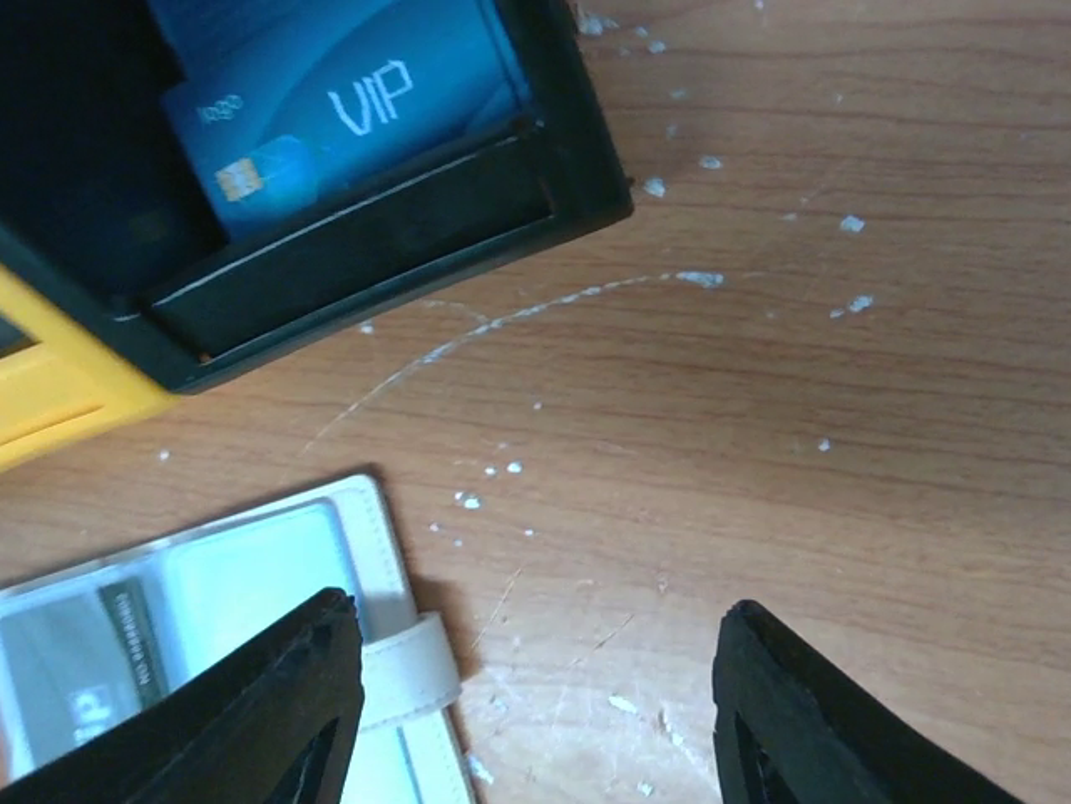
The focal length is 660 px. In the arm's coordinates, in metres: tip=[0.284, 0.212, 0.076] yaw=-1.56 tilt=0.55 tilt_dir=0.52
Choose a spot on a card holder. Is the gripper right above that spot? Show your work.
Card holder: pixel (382, 578)
Going straight down, the gripper lands at: (625, 528)
Offset right in the picture ≈ -0.065 m
Offset up in the picture ≈ -0.016 m
Picture right, in the arm's axes = (cos(yaw), sin(yaw)) = (cos(-1.56), sin(-1.56)) = (0.011, -1.000)
Picture up, in the arm's axes = (-sin(yaw), cos(yaw)) = (1.000, 0.011)
Move = offset right · picture right + offset up · picture up = -0.065 · (0.011, -1.000) + (-0.016) · (1.000, 0.011) = (-0.017, 0.065) m
Goal = tip + move = (0.284, 0.212) + (-0.017, 0.065) = (0.267, 0.277) m
Distance to move = √((-0.017)² + 0.065²) = 0.067 m
Lined up (within 0.02 m)? 0.067 ≥ 0.02, so no
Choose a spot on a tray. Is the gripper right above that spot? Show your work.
Tray: pixel (420, 220)
Going straight down, the gripper lands at: (625, 528)
Offset right in the picture ≈ -0.034 m
Offset up in the picture ≈ 0.068 m
Picture right, in the arm's axes = (cos(yaw), sin(yaw)) = (cos(-1.56), sin(-1.56)) = (0.011, -1.000)
Picture up, in the arm's axes = (-sin(yaw), cos(yaw)) = (1.000, 0.011)
Move = offset right · picture right + offset up · picture up = -0.034 · (0.011, -1.000) + 0.068 · (1.000, 0.011) = (0.068, 0.035) m
Goal = tip + move = (0.284, 0.212) + (0.068, 0.035) = (0.352, 0.247) m
Distance to move = √(0.068² + 0.035²) = 0.076 m
Lined up (within 0.02 m)? 0.076 ≥ 0.02, so no
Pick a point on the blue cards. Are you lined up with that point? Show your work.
Blue cards: pixel (353, 101)
Going straight down, the gripper lands at: (625, 528)
Offset right in the picture ≈ -0.063 m
Offset up in the picture ≈ 0.106 m
Picture right, in the arm's axes = (cos(yaw), sin(yaw)) = (cos(-1.56), sin(-1.56)) = (0.011, -1.000)
Picture up, in the arm's axes = (-sin(yaw), cos(yaw)) = (1.000, 0.011)
Move = offset right · picture right + offset up · picture up = -0.063 · (0.011, -1.000) + 0.106 · (1.000, 0.011) = (0.105, 0.064) m
Goal = tip + move = (0.284, 0.212) + (0.105, 0.064) = (0.389, 0.276) m
Distance to move = √(0.105² + 0.064²) = 0.123 m
Lined up (within 0.02 m)? 0.123 ≥ 0.02, so no
